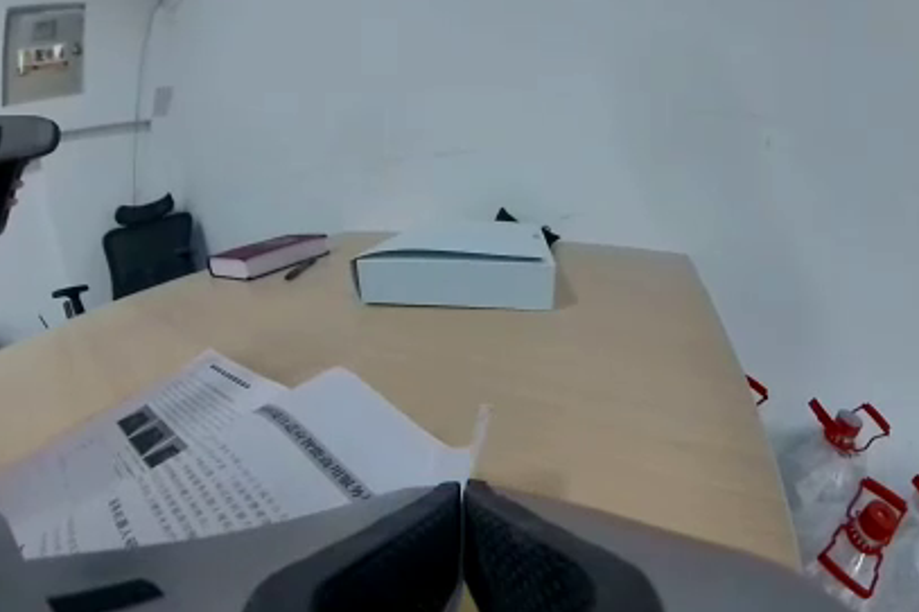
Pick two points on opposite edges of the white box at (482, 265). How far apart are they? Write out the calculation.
Actual size ≈ 23.8 cm
Opposite edges: (353, 265), (554, 265)
Size in the image = 554 − 353 = 201 px
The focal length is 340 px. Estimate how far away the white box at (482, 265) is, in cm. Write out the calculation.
Depth = focal length × actual size / size in the image = 340 × 23.8 / 201 = 40.3 cm
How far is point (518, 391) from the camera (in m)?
0.245
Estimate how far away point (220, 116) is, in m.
1.186
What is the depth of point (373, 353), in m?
0.306
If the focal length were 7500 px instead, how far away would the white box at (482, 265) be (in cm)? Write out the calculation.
Depth = focal length × actual size / size in the image = 7500 × 23.8 / 201 = 888.1 cm
